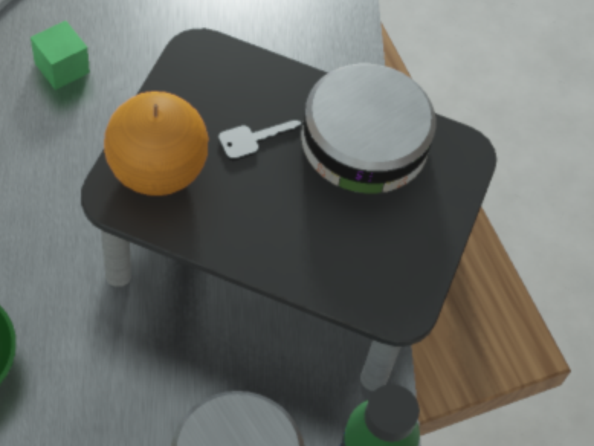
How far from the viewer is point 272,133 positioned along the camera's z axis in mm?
785

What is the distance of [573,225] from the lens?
162.7cm

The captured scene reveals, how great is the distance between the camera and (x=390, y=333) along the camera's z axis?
72.0 cm

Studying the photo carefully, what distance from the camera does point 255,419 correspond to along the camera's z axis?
749 millimetres

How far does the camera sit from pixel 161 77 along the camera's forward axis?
0.805 metres

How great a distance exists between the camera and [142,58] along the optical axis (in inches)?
36.70

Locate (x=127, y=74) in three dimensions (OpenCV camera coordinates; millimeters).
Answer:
(-132, -115, 923)

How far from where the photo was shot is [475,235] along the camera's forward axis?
87.6 centimetres

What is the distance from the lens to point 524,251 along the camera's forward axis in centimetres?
159.8

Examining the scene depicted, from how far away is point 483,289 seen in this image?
0.854 m
